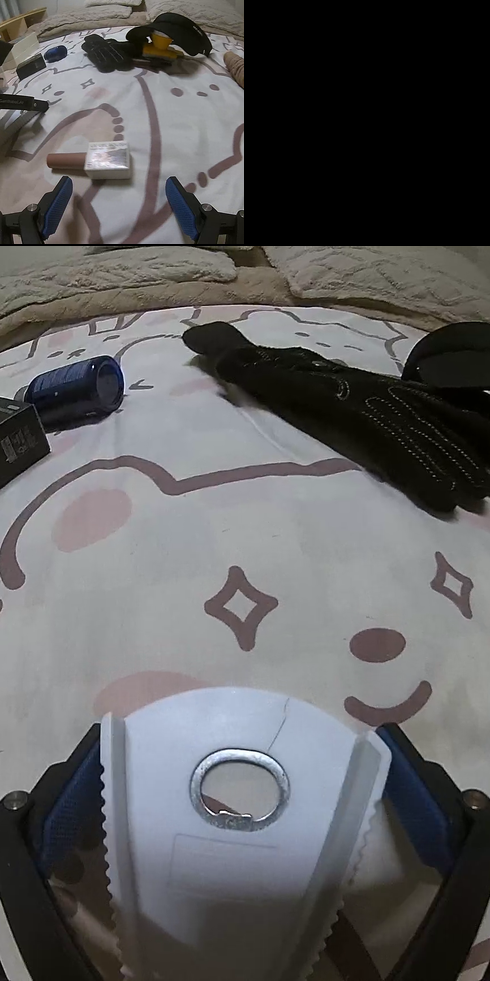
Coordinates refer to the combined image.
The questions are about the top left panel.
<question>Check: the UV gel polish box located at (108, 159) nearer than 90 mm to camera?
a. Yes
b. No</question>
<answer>b. No</answer>
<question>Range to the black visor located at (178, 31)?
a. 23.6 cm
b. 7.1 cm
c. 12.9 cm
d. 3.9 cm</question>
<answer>a. 23.6 cm</answer>
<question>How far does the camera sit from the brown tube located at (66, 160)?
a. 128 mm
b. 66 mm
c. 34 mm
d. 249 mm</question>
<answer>a. 128 mm</answer>
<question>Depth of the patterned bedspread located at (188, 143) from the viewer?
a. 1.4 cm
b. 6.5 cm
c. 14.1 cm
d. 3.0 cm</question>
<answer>c. 14.1 cm</answer>
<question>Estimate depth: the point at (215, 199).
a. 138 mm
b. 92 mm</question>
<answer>b. 92 mm</answer>
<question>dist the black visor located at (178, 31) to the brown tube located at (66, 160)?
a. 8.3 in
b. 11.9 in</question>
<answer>b. 11.9 in</answer>
